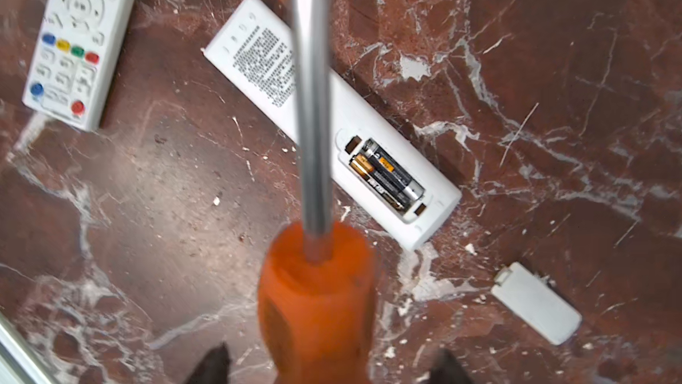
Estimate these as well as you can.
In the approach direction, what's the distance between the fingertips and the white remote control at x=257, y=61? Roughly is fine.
About 18 centimeters.
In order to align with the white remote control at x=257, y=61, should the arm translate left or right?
Left.
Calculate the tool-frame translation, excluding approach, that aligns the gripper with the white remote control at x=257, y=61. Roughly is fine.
Left by 4 centimeters, up by 2 centimeters.
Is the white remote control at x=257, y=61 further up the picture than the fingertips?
Yes.
